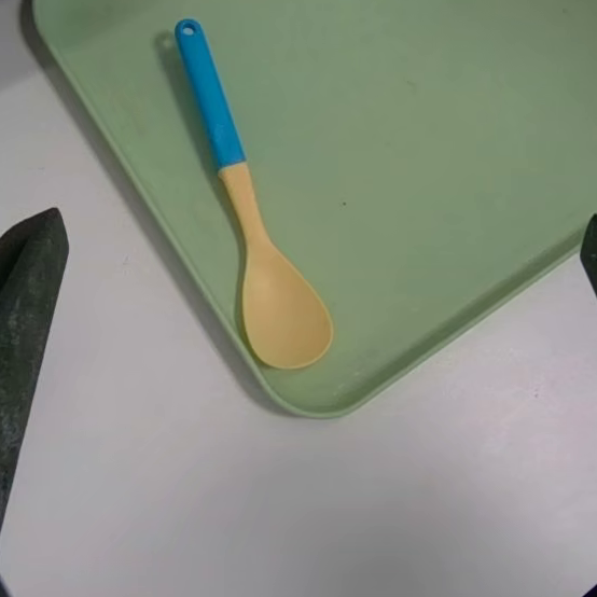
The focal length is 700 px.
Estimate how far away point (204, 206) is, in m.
0.345
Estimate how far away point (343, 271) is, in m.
0.350
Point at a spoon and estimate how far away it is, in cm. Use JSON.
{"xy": [286, 316], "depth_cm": 33.4}
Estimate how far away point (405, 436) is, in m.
0.341
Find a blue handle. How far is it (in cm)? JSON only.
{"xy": [205, 82], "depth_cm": 33.8}
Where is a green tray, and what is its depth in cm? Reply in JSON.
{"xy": [497, 39], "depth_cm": 39.4}
